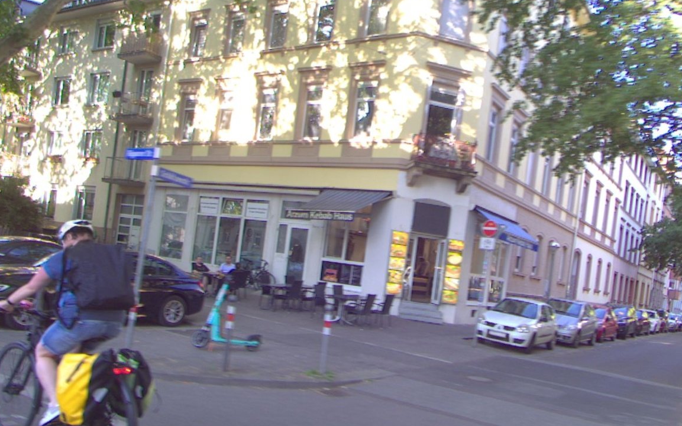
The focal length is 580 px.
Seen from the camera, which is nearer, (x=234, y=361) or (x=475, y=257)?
(x=234, y=361)

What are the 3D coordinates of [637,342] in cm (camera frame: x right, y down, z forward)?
(1423, 591, 2638)

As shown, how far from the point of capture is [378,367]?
9959 millimetres

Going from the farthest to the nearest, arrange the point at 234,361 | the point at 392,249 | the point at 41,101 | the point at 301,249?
the point at 41,101 → the point at 301,249 → the point at 392,249 → the point at 234,361

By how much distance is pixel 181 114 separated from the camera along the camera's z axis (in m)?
27.4

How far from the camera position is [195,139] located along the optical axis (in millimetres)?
26377

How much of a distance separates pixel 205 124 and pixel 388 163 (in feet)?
32.0

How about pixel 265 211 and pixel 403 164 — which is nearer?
pixel 403 164

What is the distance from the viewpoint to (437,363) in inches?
440

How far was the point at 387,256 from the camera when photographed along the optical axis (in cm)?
1964

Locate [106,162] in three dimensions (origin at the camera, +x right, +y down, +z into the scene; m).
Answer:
(-11.33, -2.31, 30.10)

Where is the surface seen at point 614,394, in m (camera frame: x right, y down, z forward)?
(4.89, 3.12, 9.79)

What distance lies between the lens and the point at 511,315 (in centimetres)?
1611

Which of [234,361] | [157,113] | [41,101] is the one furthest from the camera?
[41,101]

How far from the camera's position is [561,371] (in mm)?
12025

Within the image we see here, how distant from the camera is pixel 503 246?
77.9 ft

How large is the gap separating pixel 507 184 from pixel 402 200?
5.51 metres

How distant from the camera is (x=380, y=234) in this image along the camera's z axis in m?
19.9

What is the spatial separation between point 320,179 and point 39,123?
20378mm

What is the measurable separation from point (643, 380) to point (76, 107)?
29.9 meters

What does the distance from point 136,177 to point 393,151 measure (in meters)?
13.6

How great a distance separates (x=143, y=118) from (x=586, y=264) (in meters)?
25.3
